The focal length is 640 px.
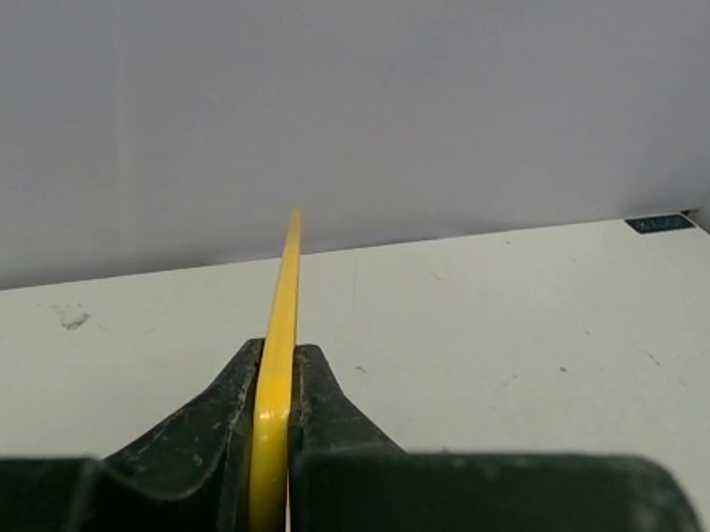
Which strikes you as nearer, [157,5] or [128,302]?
[157,5]

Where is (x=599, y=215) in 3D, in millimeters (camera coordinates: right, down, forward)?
(329, -68, 885)

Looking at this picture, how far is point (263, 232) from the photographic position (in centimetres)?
67.0

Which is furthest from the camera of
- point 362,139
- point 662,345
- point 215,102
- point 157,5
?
point 662,345

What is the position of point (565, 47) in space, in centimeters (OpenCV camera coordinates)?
(21.4, -22.3, 66.9)

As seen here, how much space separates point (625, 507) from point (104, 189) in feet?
1.922

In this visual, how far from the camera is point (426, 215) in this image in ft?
2.460

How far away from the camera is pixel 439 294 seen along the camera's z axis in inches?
27.18

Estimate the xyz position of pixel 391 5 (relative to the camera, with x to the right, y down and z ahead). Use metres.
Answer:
(0.031, -0.226, 0.559)

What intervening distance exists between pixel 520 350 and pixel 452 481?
63.9 cm

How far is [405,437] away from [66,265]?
35.8 centimetres

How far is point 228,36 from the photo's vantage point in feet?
1.696

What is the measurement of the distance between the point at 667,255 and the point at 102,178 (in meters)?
0.696

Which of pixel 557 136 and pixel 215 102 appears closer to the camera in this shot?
pixel 215 102

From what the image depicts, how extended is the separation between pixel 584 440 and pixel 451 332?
6.21 inches

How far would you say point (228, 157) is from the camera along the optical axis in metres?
0.591

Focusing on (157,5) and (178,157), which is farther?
(178,157)

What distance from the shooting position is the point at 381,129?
0.642 meters

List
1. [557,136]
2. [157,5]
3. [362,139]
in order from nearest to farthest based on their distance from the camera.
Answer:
1. [157,5]
2. [362,139]
3. [557,136]

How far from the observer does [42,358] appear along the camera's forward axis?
516 mm

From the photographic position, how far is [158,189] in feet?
1.913

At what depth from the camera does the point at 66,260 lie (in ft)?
1.938

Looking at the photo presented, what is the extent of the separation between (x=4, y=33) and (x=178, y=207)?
213 millimetres
